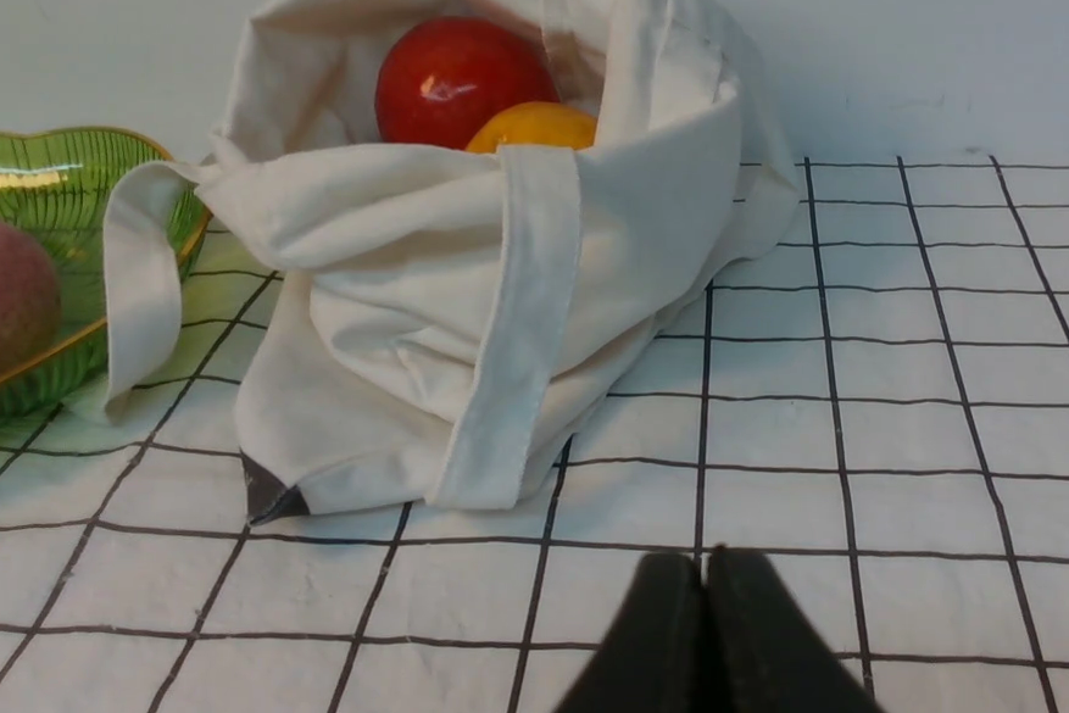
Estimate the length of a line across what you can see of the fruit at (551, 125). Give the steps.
Actual size ≈ 4.9 cm
Endpoints: (481, 128), (597, 124)
Size in pixels = √((597 - 481)² + (128 - 124)²) = 116 px
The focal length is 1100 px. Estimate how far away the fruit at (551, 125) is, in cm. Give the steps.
Distance from the camera = focal length · actual size / size in pixels = 1100 · 4.9 / 116 = 46.5 cm
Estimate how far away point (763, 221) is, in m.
0.521
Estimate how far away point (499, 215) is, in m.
0.371
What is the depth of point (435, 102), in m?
0.482
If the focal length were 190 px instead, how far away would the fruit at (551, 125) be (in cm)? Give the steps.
Distance from the camera = focal length · actual size / size in pixels = 190 · 4.9 / 116 = 8.0 cm
